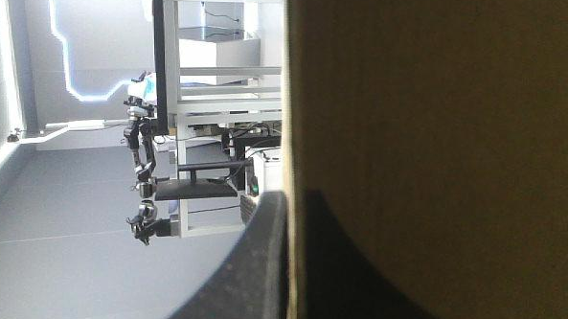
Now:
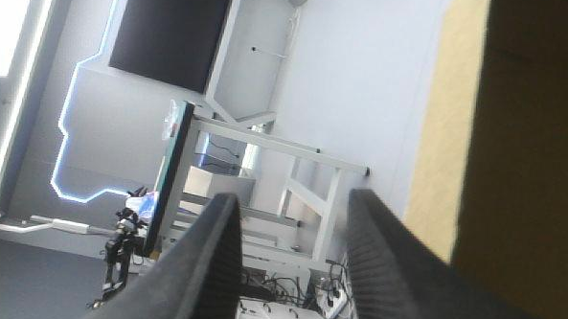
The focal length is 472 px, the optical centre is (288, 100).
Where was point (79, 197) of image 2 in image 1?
[99, 96]
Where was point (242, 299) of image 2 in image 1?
[265, 150]
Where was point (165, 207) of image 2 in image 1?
[165, 86]
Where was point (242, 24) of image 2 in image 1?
out of view
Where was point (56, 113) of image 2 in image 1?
[46, 21]
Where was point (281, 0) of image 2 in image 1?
out of view
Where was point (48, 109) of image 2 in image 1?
[36, 19]
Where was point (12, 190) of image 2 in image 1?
[35, 104]
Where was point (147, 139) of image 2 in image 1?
[143, 25]
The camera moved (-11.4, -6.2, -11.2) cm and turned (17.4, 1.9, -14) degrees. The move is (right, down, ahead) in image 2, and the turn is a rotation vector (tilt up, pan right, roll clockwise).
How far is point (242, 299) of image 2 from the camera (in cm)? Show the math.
Match in image 1: (265, 150)
Lens distortion: small
Corrected for the turn = (265, 150) rotated by (-17.4, -1.9, 14) degrees = (216, 294)
Parallax in x = 216 - 242 = -26 px
Pixels from centre = 216 - 288 = -72 px
Depth = (focal length * move right - pixels from centre * move ahead) / parallax = (472 * (-11.4) - (-72) * (-11.2)) / (-26) = (-5380.8 - 806.4) / (-26) = -6187.2 / (-26) = 238.0 cm
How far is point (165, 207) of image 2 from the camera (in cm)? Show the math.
Match in image 1: (165, 86)
Lens distortion: small
Corrected for the turn = (165, 86) rotated by (-17.4, -1.9, 14) degrees = (134, 199)
Parallax in x = 134 - 165 = -31 px
Pixels from centre = 134 - 288 = -154 px
Depth = (focal length * move right - pixels from centre * move ahead) / parallax = (472 * (-11.4) - (-154) * (-11.2)) / (-31) = (-5380.8 - 1724.8) / (-31) = -7105.6 / (-31) = 229.2 cm
